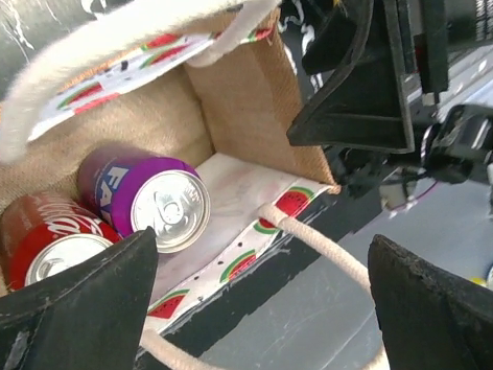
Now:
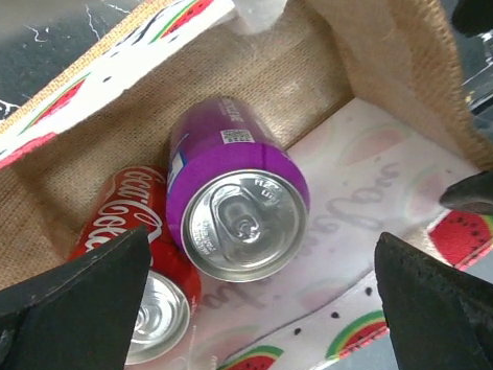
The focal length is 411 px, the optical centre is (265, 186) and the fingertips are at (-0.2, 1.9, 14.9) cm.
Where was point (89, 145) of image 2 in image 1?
[4, 170]
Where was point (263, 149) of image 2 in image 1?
[182, 163]
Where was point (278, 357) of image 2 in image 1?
[186, 293]
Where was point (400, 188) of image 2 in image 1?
[252, 191]
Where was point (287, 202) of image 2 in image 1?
[198, 196]
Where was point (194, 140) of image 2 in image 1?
[126, 158]
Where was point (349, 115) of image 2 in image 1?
[213, 162]
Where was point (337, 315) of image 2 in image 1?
[222, 262]
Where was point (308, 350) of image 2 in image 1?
[206, 284]
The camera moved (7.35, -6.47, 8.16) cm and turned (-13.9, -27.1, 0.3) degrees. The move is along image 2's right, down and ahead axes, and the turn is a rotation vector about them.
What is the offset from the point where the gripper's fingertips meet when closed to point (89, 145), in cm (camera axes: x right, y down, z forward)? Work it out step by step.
Match in image 1: (4, 170)
Lens distortion: small
Without the rotation = (4, 170) rotated by (13.9, 27.1, -0.3) degrees = (223, 77)
Shift in x = 223 - 89 = 134 px
Pixels from centre = 223 - 265 = -42 px
Depth = (focal length * move right - pixels from centre * move ahead) / shift = (411 * 7.35 - (-42) * 8.16) / 134 = (3020.85 - (-342.72)) / 134 = 3363.57 / 134 = 25.1 cm
Right of the camera = (x - centre x) * depth / focal length = (89 - 265) * 25.1 / 411 = -10.7 cm
Down from the camera = (y - centre y) * depth / focal length = (145 - 186) * 25.1 / 411 = -2.5 cm
From the fingertips = (right, down, depth) - fingertips = (-10.7, -2.5, 25.1) - (-0.2, 1.9, 14.9) = (-10.5, -4.4, 10.2) cm
Is that point where the fingertips would close? no
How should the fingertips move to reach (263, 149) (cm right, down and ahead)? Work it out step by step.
Match in image 1: (182, 163)
Lens distortion: small
Without the rotation = (182, 163) rotated by (13.9, 27.1, -0.3) degrees = (382, 56)
Shift in x = 382 - 263 = 119 px
Pixels from centre = 382 - 265 = 117 px
Depth = (focal length * move right - pixels from centre * move ahead) / shift = (411 * 7.35 - 117 * 8.16) / 119 = (3020.85 - 954.72) / 119 = 2066.13 / 119 = 17.4 cm
Right of the camera = (x - centre x) * depth / focal length = (263 - 265) * 17.4 / 411 = -0.1 cm
Down from the camera = (y - centre y) * depth / focal length = (149 - 186) * 17.4 / 411 = -1.6 cm
From the fingertips = (right, down, depth) - fingertips = (-0.1, -1.6, 17.4) - (-0.2, 1.9, 14.9) = (0.1, -3.5, 2.5) cm
Is that point where the fingertips would close? no
